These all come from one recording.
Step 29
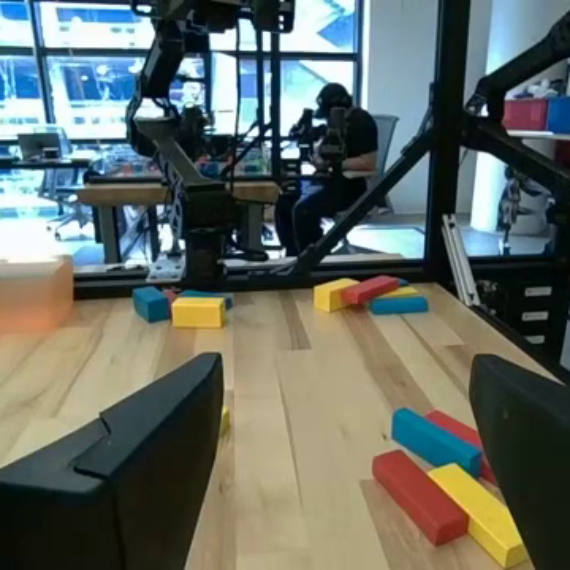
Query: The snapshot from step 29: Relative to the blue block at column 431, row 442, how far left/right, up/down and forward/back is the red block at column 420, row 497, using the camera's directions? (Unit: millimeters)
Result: left: 20, down: 20, back: 53
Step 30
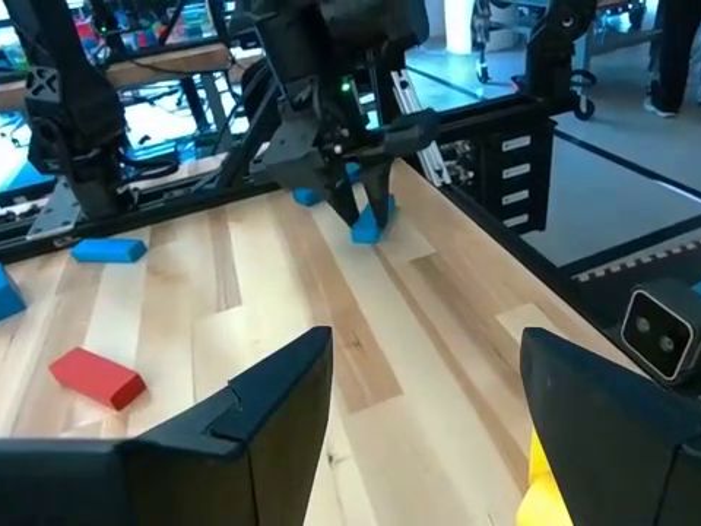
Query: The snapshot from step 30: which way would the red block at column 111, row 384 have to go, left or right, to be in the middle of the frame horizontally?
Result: right
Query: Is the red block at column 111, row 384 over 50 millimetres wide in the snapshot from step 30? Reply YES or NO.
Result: NO.
